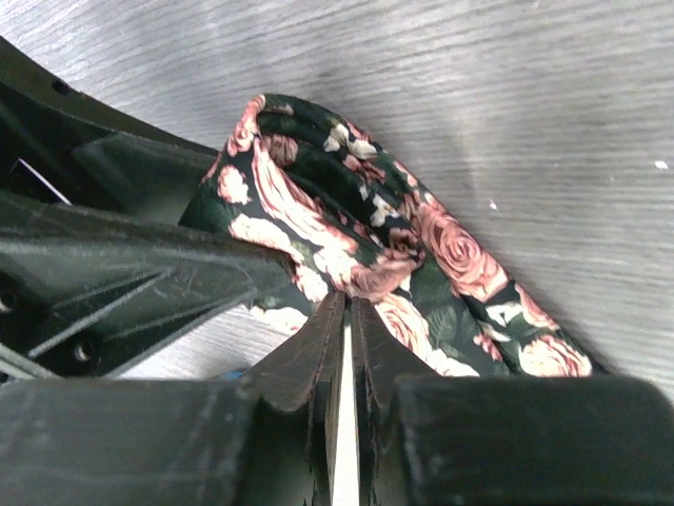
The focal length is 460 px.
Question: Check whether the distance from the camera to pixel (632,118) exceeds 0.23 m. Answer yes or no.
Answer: no

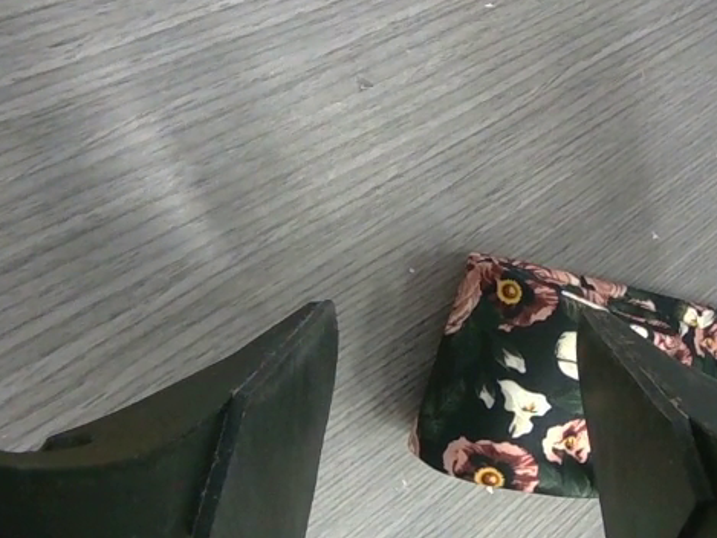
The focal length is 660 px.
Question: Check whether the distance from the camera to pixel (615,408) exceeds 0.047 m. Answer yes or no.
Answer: yes

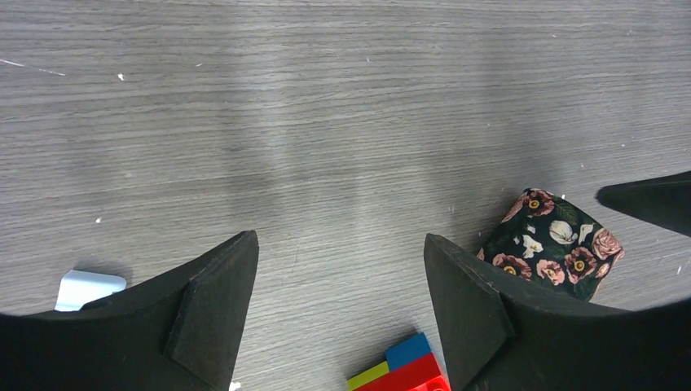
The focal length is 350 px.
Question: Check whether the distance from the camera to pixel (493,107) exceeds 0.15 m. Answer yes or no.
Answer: yes

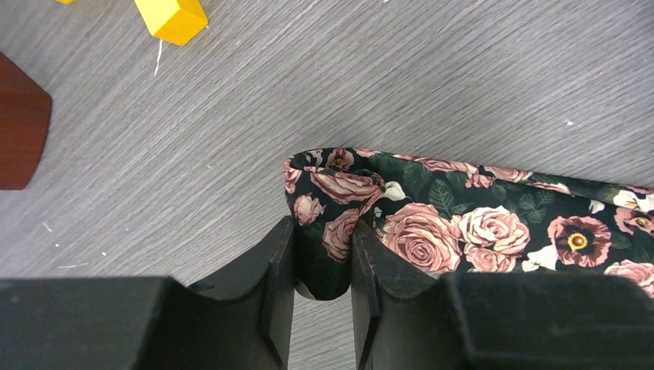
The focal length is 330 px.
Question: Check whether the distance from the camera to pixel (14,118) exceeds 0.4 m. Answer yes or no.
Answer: no

